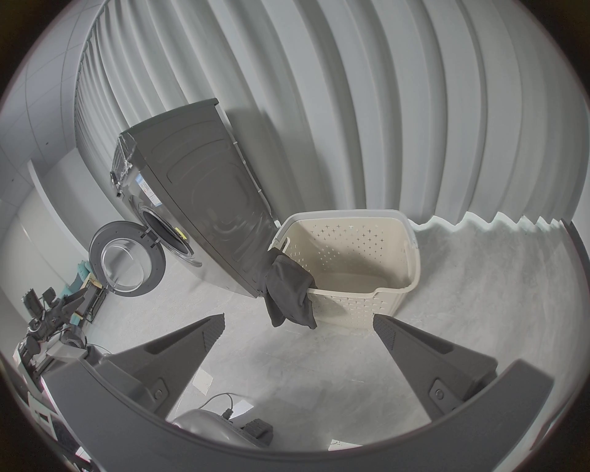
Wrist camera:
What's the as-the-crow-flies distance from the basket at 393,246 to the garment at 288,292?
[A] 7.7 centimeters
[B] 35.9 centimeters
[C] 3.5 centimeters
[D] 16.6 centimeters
[B] 35.9 centimeters
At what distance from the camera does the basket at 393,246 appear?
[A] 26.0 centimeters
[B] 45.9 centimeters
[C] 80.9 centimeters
[B] 45.9 centimeters
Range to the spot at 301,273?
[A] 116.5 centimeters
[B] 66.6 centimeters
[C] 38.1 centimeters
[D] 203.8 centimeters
[C] 38.1 centimeters
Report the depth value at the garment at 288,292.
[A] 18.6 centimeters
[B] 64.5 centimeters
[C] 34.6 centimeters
[C] 34.6 centimeters
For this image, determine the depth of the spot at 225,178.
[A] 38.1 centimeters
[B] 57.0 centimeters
[B] 57.0 centimeters
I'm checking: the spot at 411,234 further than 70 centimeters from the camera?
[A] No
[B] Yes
[A] No
